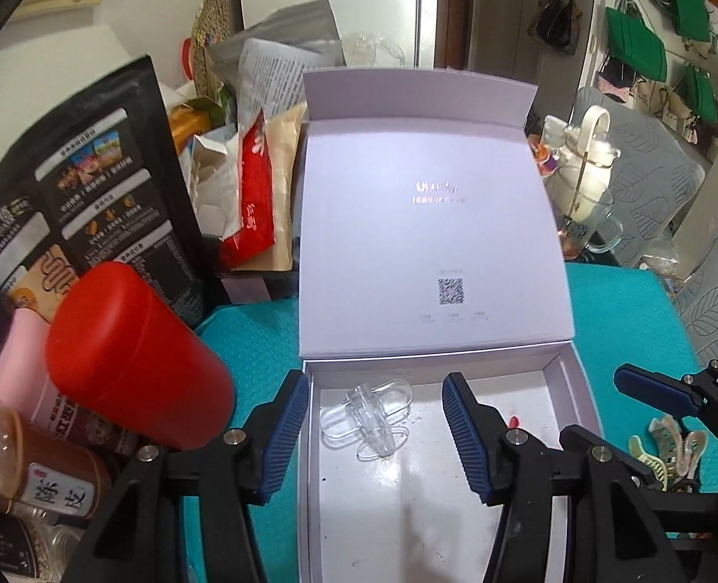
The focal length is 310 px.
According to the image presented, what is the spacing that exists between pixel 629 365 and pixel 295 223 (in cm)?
26.9

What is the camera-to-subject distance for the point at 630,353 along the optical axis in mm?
242

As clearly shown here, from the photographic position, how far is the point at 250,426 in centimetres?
8.5

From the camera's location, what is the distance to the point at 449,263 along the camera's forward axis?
0.731ft

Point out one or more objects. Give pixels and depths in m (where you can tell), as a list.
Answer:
- white box (571, 389): 0.203 m
- red canister (135, 359): 0.140 m
- clear plastic propeller (369, 421)

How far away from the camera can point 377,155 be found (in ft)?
0.813

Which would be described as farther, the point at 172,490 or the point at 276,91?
the point at 276,91

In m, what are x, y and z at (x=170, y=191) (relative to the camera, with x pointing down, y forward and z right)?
(-0.080, 0.201, -0.151)

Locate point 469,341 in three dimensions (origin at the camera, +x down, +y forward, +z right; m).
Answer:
(0.036, 0.209, 0.080)

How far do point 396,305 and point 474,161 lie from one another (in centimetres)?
15.4

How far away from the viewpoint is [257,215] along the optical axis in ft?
0.795

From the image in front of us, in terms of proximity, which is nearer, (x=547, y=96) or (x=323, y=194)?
(x=323, y=194)

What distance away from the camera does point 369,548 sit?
0.167m

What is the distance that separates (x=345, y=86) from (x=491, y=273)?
20.6 centimetres

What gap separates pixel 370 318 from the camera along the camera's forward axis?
0.215 m

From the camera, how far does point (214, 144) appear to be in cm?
26.1

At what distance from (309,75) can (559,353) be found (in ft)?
1.078

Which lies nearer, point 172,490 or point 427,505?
point 172,490
